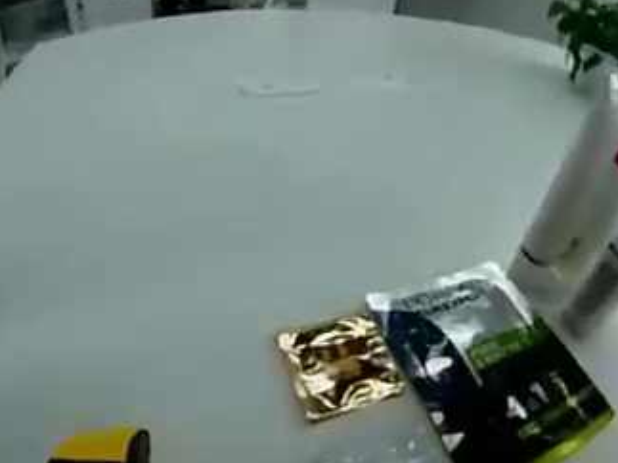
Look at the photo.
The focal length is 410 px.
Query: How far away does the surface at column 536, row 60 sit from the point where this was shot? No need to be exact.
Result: 100 centimeters
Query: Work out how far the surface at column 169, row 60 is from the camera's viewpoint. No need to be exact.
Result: 64 centimeters
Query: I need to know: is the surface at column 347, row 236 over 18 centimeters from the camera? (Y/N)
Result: Y
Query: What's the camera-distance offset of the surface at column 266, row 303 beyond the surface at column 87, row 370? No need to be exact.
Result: 5 centimeters
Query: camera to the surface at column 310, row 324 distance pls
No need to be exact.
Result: 26 centimeters
